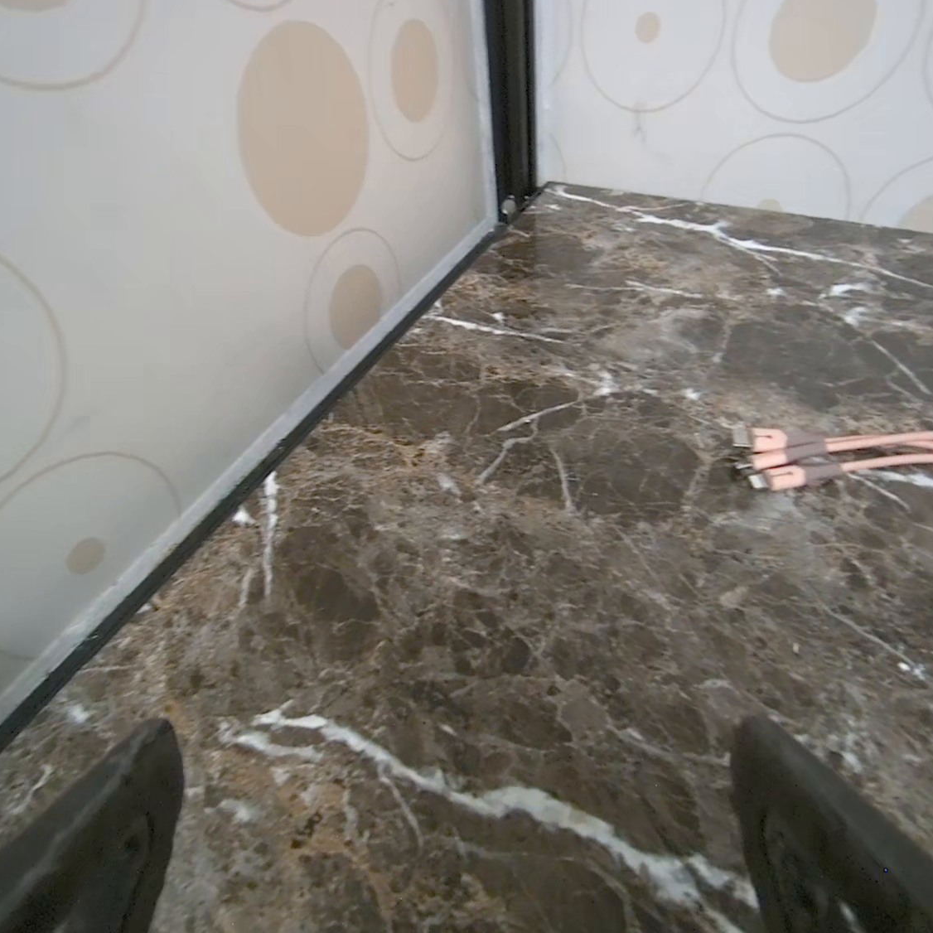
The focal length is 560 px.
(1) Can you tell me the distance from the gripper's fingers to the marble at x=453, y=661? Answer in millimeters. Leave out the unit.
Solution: 117
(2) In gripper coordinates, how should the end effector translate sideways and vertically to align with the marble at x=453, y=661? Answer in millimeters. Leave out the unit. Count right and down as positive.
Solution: (2, 76)
